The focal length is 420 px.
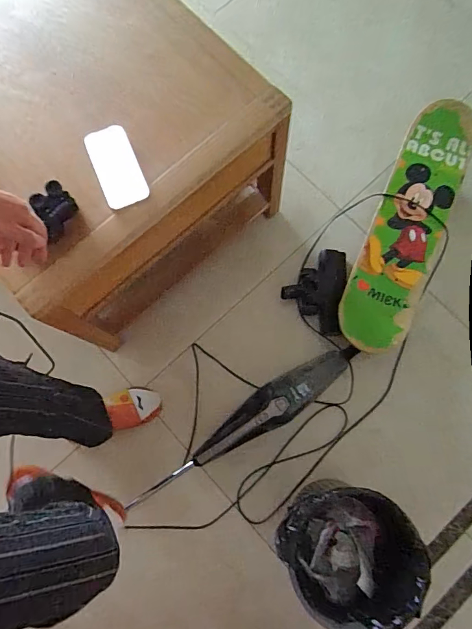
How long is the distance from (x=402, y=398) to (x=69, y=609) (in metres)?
0.984

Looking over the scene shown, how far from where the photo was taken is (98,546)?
1.692 feet

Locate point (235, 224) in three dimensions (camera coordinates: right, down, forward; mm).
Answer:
(-1, -255, 1194)

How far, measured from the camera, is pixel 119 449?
106.3cm

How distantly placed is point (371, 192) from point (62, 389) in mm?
942

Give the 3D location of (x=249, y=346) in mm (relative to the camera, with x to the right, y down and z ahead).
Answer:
(38, 93, 1177)

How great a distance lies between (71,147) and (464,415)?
1174mm

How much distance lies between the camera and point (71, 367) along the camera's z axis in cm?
115.6

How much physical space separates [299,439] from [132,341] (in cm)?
54.1

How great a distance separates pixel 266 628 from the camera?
0.998m

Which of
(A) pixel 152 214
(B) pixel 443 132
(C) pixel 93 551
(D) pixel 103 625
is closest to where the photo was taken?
(C) pixel 93 551

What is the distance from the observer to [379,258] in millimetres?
1135

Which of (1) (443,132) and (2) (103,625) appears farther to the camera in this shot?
(1) (443,132)

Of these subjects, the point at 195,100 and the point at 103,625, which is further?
the point at 103,625

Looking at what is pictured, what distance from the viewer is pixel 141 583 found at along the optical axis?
106.4cm

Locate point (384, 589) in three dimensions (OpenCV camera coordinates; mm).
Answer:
(294, 543, 803)

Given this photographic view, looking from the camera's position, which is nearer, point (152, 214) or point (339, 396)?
point (152, 214)

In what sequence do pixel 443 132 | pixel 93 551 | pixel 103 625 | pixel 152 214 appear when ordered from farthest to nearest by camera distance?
pixel 443 132
pixel 103 625
pixel 152 214
pixel 93 551

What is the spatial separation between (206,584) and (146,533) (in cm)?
20.4

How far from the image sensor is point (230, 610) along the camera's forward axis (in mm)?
1031

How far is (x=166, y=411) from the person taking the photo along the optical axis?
1.123 meters

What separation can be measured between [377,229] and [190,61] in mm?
623

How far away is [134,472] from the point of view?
102.5 centimetres
